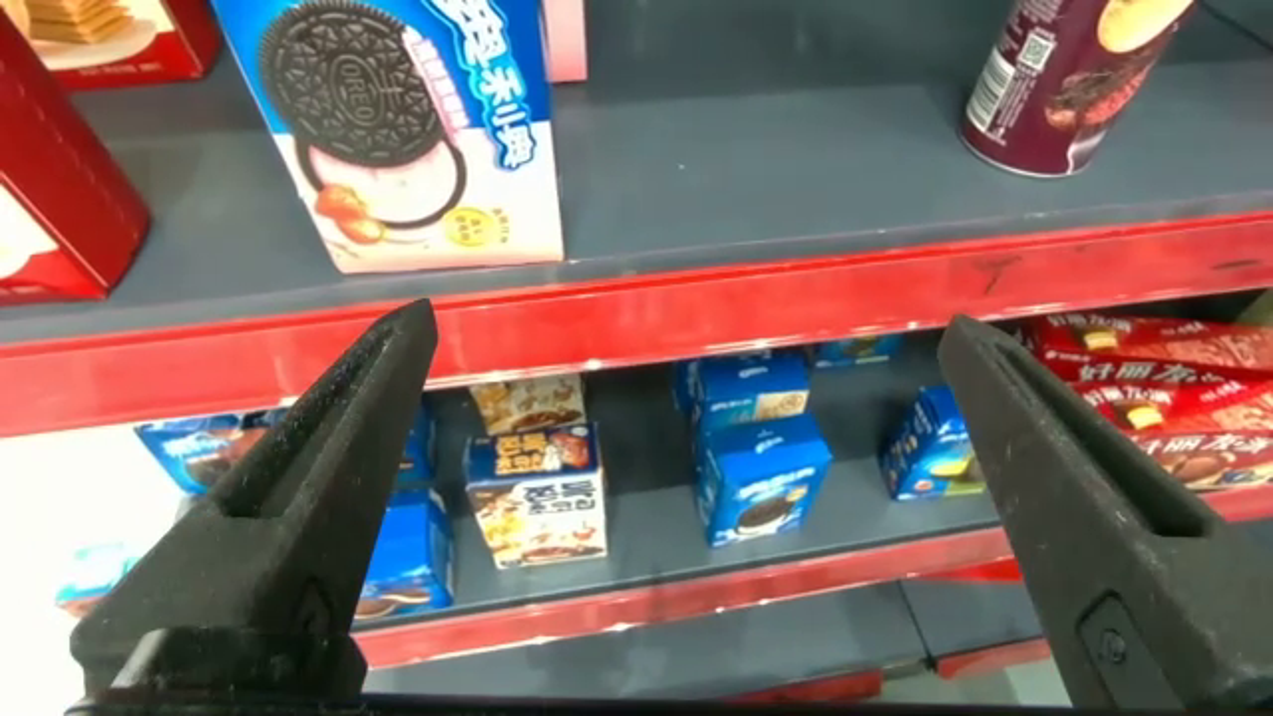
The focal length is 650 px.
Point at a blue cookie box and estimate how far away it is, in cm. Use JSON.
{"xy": [398, 120], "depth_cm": 22.3}
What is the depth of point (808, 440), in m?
0.565
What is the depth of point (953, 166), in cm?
32.5
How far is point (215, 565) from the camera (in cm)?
7.0
